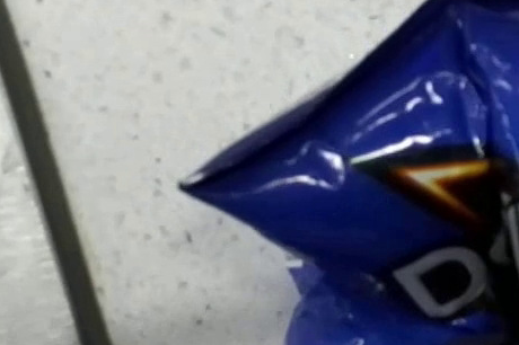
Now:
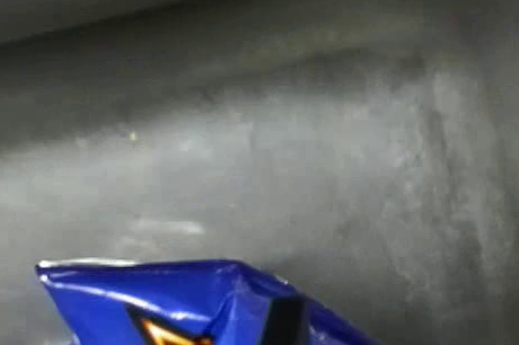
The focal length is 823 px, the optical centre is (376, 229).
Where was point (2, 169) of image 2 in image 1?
out of view
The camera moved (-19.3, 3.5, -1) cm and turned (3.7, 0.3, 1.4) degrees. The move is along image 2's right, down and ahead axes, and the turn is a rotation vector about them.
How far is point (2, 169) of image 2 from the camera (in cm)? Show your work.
Same point in image 1: out of view, so can't triangulate
Estimated depth: about 32.0 cm
